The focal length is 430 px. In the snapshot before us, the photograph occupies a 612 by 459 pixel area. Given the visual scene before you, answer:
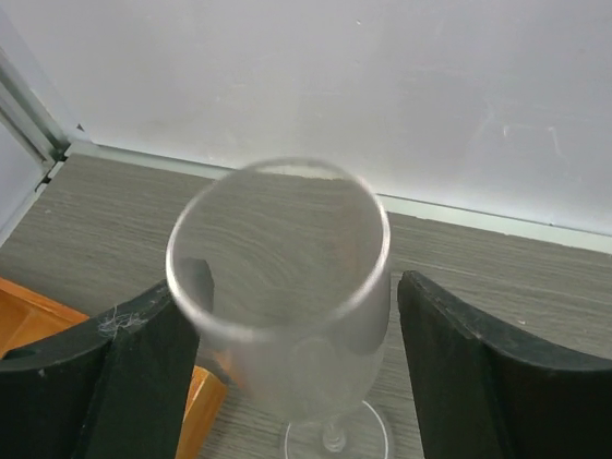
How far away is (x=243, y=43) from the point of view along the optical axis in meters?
0.290

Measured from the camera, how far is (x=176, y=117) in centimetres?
37.1

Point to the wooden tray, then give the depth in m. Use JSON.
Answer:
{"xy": [2, 318], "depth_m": 0.303}

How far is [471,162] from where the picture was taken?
1.046ft

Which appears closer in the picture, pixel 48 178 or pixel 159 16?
pixel 159 16

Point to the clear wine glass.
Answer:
(287, 326)

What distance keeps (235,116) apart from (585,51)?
0.242 meters

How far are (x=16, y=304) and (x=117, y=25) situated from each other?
0.216 m

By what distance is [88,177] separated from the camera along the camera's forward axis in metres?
0.404

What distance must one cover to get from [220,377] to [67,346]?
22.6 cm

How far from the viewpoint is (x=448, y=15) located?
0.236 meters

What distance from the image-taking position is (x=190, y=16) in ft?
0.931

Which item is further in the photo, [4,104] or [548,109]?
[4,104]

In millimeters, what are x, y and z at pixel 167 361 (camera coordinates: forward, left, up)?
(111, 36, -34)

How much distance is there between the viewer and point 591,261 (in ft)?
1.034

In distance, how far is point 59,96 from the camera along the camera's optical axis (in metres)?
0.393

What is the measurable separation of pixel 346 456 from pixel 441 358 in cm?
18.8

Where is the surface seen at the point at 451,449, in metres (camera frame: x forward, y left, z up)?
(0.097, -0.033, -0.051)

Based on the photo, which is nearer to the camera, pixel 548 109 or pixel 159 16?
pixel 548 109
